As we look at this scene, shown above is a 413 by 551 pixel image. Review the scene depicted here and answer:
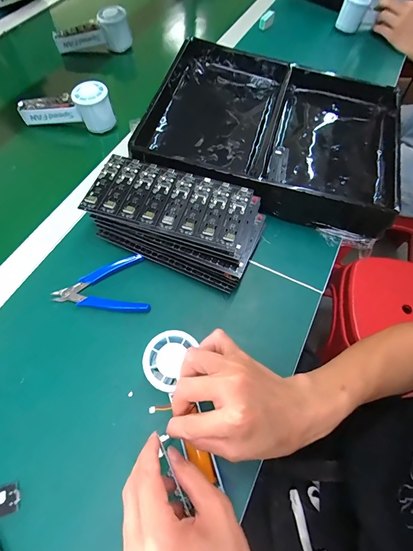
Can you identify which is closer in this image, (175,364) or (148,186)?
(175,364)

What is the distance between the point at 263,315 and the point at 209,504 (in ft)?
0.70

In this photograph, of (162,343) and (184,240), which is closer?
(162,343)

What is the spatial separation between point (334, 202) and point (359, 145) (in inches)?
5.98

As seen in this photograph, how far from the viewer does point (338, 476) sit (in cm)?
39.0

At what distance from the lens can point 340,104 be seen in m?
0.53

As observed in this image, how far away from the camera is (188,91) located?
20.80 inches

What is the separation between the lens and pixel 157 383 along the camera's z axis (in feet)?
0.95

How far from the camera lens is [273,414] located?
9.50 inches

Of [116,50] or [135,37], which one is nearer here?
[116,50]

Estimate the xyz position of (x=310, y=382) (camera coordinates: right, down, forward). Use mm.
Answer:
(99, 101, 290)

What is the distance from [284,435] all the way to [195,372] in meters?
0.09

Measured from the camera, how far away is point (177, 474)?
24.4 centimetres

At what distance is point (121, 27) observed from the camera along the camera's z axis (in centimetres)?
64.1

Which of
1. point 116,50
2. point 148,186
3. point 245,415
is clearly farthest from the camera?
point 116,50

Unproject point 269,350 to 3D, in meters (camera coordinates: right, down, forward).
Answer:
(0.075, 0.090, 0.369)

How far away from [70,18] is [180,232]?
6.604ft

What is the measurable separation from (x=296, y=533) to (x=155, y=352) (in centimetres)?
34.6

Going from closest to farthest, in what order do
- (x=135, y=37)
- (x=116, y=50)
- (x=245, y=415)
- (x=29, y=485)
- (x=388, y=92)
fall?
1. (x=245, y=415)
2. (x=29, y=485)
3. (x=388, y=92)
4. (x=116, y=50)
5. (x=135, y=37)

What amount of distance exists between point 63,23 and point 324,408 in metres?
2.25

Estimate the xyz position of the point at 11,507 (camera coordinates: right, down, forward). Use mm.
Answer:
(-180, 214, 283)

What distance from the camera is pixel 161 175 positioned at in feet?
1.33

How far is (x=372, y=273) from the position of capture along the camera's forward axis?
0.72 m
